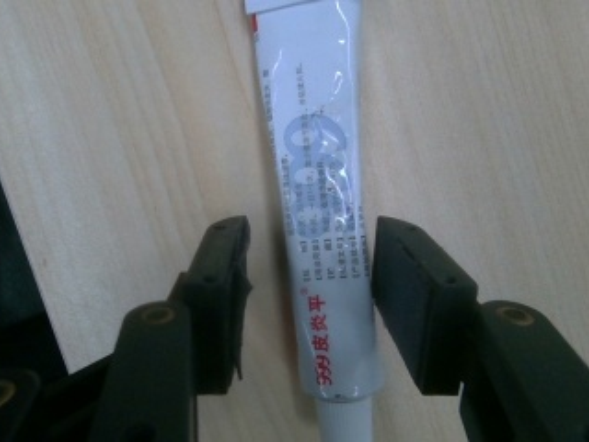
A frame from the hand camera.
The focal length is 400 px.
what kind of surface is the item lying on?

It's on a light wood-grain surface.

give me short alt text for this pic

White ointment-style tube between black gripper fingers

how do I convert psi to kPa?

Multiply the psi value by about 6.895 to get kPa.

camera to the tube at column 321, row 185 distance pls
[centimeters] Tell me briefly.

Somewhere near 10.3 cm.

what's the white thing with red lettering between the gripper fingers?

a squeeze tube

